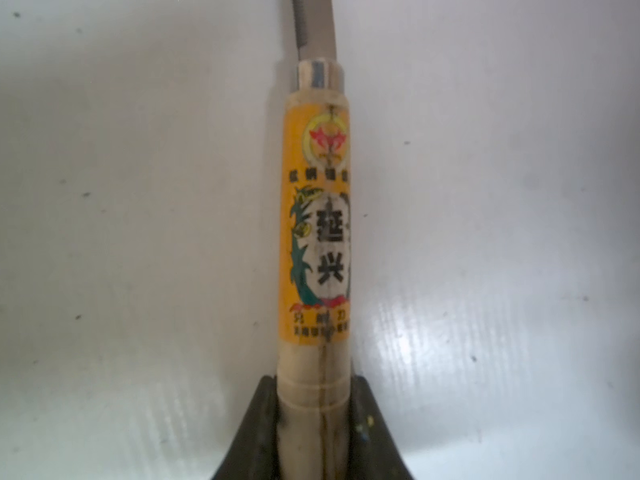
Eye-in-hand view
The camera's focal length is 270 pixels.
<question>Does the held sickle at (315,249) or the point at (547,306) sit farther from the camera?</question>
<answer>The point at (547,306).</answer>
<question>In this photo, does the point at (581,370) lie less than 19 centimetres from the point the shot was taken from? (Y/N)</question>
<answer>Y.</answer>
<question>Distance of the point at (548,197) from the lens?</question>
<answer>9.5 centimetres.</answer>
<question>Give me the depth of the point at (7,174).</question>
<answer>8.7 centimetres.</answer>
